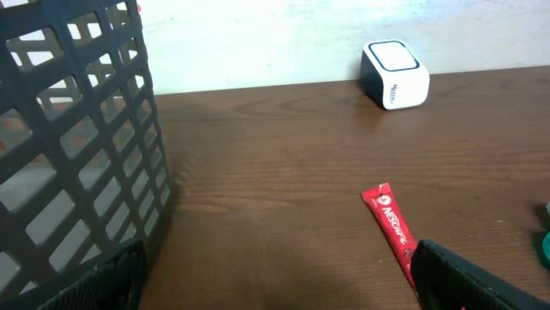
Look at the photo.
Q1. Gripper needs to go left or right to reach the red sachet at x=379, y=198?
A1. Right, judging by the image.

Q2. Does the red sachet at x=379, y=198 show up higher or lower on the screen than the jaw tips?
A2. In the camera image, the red sachet at x=379, y=198 appears higher than the jaw tips.

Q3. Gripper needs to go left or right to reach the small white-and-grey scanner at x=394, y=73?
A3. Right, judging by the image.

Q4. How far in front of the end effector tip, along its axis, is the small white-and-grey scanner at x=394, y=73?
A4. It's 39.9 cm.

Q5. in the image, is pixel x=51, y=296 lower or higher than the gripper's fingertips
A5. In the image, pixel x=51, y=296 appears lower than the gripper's fingertips.

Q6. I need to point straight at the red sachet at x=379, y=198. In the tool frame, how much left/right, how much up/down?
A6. Move 11.5 cm right and 10.8 cm down.

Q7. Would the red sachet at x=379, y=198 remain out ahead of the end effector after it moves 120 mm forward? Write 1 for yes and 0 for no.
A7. 1

